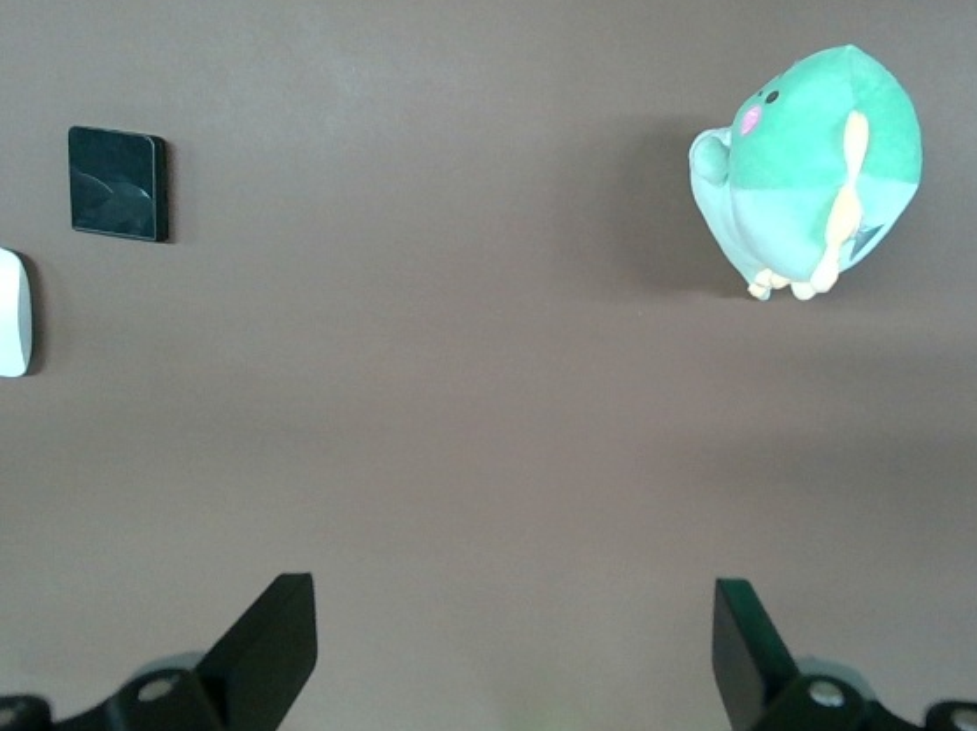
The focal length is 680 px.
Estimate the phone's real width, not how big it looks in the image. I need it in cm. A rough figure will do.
Somewhere near 8 cm.
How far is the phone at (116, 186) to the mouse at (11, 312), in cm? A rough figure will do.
Just about 15 cm.
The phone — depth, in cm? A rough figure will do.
It's about 55 cm away.
